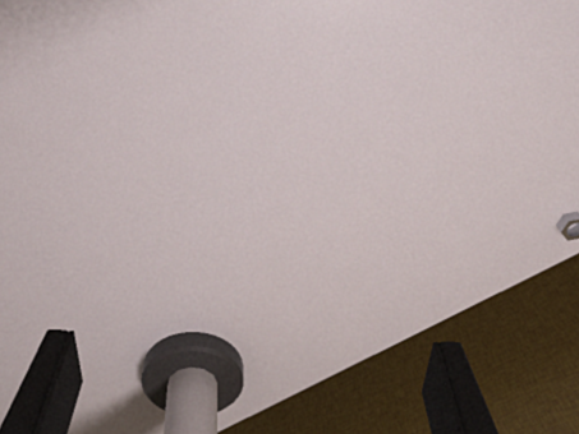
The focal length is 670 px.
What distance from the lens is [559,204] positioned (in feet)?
1.752

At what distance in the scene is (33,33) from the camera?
0.421m

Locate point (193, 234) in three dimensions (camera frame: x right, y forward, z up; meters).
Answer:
(-0.075, 0.520, -0.013)

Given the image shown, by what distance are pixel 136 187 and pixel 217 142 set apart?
0.071 metres

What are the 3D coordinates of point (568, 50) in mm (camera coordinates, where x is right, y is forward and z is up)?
(186, 462, 112)

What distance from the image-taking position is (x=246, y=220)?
1.696 ft

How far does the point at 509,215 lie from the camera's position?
1.757 ft

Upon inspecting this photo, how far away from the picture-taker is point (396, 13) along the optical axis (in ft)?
1.431

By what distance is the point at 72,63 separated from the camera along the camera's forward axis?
0.434 m

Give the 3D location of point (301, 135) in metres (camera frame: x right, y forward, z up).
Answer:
(0.008, 0.480, 0.058)

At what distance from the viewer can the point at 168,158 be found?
0.481 m

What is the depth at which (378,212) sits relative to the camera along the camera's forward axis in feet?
1.718

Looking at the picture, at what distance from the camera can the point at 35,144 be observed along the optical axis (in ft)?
1.526
